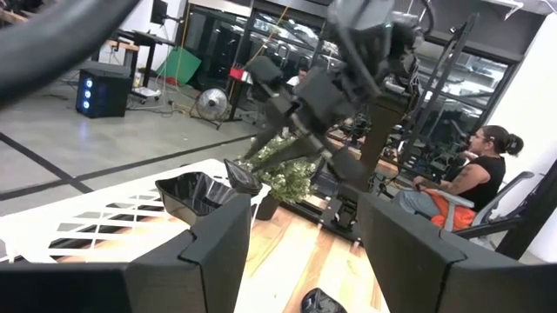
| lateral correction for the squarish black dish at (194, 195) | left by 12.8 centimeters |
| remaining stroke from the fingertips to the squarish black dish at (194, 195) | 24.6 centimeters |
